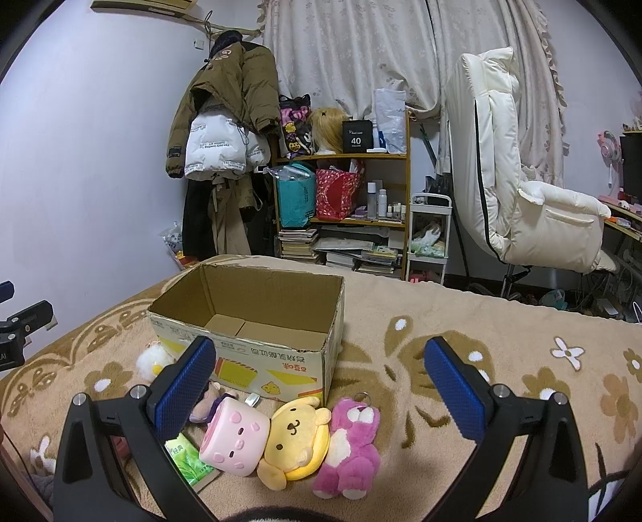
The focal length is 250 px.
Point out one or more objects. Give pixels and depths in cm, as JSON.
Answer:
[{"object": "white recliner chair", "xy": [522, 181], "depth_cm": 47.7}, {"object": "magenta bear plush", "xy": [351, 446], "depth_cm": 18.5}, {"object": "pink cylinder plush", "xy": [235, 440], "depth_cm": 17.6}, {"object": "yellow bear plush", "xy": [295, 436], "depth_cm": 19.3}, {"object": "wooden shelf", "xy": [361, 223], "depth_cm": 117.8}]

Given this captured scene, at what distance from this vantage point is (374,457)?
0.173 meters

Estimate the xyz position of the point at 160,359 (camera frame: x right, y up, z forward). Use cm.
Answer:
(-22.4, -13.0, 27.8)

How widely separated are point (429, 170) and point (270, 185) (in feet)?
2.976

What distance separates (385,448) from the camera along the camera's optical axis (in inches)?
8.25

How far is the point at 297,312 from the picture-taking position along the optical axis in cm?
38.2

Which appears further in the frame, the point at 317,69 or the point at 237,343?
the point at 317,69

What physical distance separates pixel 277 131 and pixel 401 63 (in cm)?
75.1

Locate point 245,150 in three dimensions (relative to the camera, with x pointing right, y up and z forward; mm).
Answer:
(-336, 521, 993)

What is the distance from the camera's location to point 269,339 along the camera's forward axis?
380 mm

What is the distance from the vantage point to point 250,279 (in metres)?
0.376

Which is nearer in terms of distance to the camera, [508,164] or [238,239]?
[508,164]

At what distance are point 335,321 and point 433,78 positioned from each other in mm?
1289

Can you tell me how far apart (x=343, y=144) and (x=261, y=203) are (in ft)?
1.891

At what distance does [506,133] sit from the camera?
46.5 cm

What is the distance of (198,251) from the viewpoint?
1236mm

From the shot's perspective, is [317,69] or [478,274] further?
[478,274]

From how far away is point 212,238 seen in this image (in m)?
1.264
